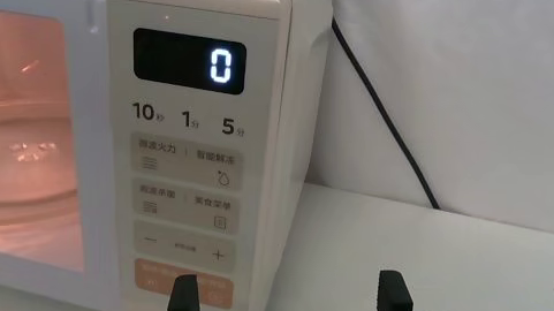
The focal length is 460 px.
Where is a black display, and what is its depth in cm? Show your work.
Location: (181, 59)
Endpoints: (134, 53), (245, 69)
Apparent span = √((245 - 134)² + (69 - 53)²) = 112 px
Real span ≈ 5.2 cm
Depth = focal length × real span / apparent span = 460 × 5.2 / 112 = 21.4 cm
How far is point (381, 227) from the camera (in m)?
0.485
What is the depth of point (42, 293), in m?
0.313
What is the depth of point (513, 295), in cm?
40.4
